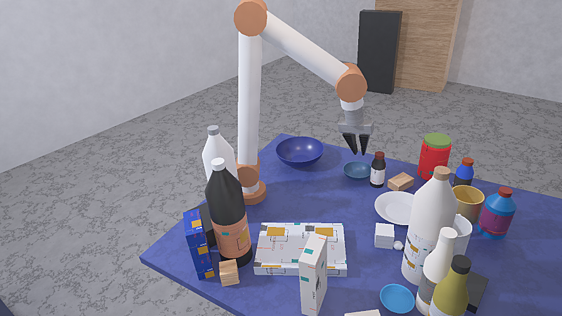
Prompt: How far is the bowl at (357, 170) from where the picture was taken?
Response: Looks like 1239 millimetres.

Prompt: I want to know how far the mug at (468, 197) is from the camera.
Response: Looks like 1031 millimetres.

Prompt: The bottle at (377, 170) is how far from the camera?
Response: Estimated at 1119 millimetres.

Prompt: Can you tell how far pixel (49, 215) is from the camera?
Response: The depth is 2307 millimetres.

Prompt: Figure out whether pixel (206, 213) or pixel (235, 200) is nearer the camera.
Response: The closer one is pixel (235, 200).

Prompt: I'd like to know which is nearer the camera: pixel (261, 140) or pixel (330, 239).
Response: That would be pixel (330, 239).

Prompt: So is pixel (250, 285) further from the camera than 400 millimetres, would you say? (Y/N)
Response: Y

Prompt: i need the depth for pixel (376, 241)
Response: About 937 millimetres from the camera.

